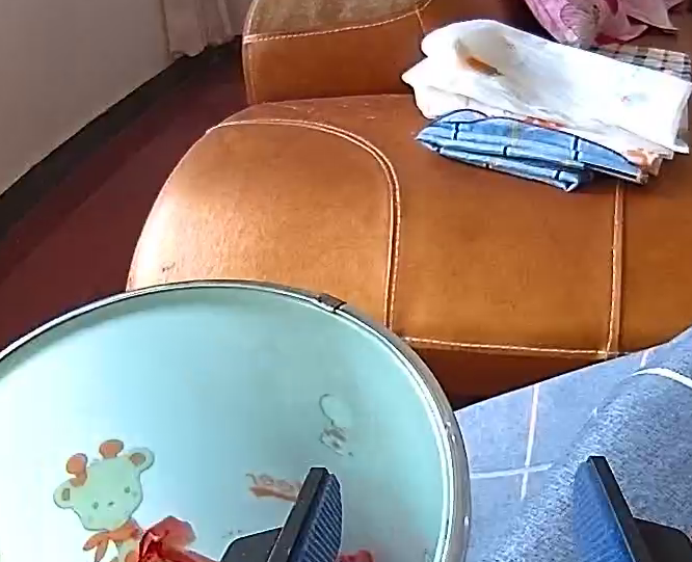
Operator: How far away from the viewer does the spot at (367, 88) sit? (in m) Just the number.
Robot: 1.048
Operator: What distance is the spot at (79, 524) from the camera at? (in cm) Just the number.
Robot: 29.8
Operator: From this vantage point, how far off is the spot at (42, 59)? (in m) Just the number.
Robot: 1.736
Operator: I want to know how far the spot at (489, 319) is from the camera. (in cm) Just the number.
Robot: 67.6
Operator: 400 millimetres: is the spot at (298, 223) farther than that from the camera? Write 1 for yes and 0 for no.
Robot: 1
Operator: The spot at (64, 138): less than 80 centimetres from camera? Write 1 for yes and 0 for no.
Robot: 0
